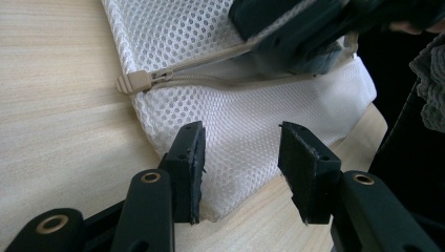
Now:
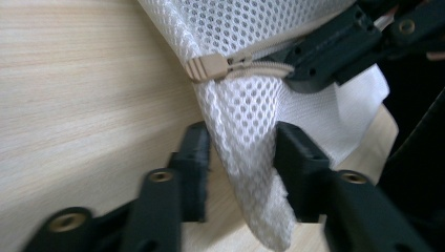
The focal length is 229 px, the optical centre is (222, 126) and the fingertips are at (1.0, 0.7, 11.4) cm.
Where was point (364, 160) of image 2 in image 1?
[353, 151]
